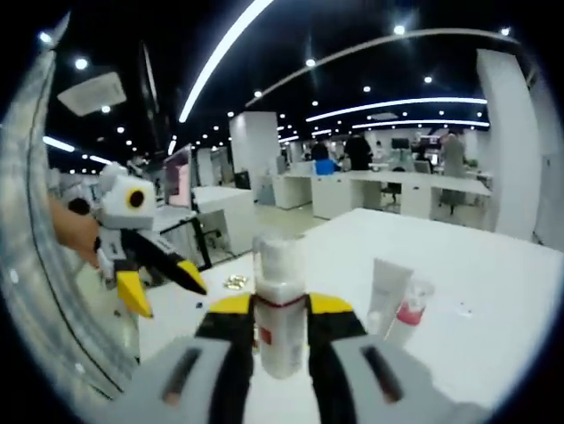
Work out how far the point at (x=225, y=222) is from the point at (x=388, y=221). [centimeters] Reply in plain English.
Around 170 cm, point to point.
how far the point at (x=221, y=67) from the point at (x=378, y=178)
[centimeters] Reply in plain English.
Straight line: 309 cm.
what is the distance from camera to the point at (x=370, y=124) minus the distance to the point at (x=388, y=221)
[centimeters] Reply in plain English.
Something like 457 cm.
